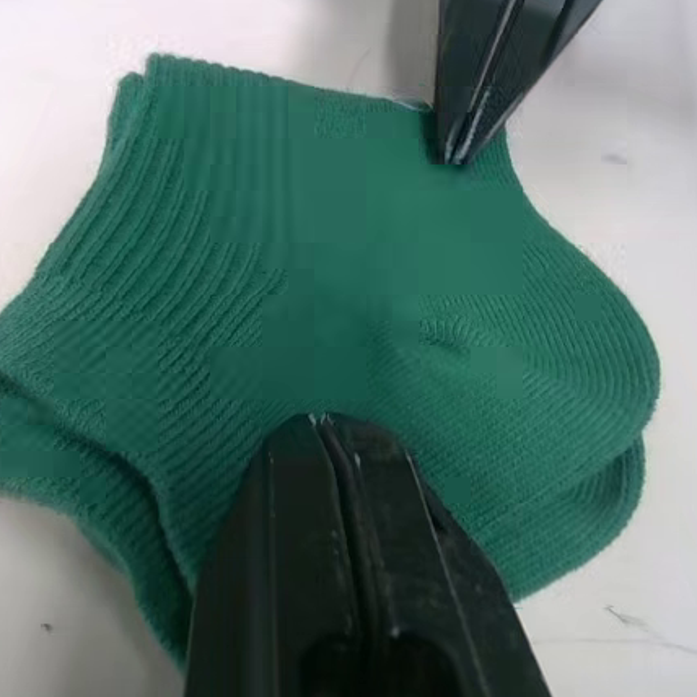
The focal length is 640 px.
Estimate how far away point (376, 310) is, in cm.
11.0
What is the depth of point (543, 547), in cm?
9.5
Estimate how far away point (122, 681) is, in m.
0.10
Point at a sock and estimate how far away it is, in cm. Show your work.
Pixel: (267, 259)
Endpoints: (62, 231), (594, 552)
Apparent span = sqrt((594 - 62)^2 + (552 - 231)^2) = 621 px
Real span ≈ 10.0 cm
Distance from the camera = focal length * real span / apparent span = 640 * 10.0 / 621 = 10.3 cm
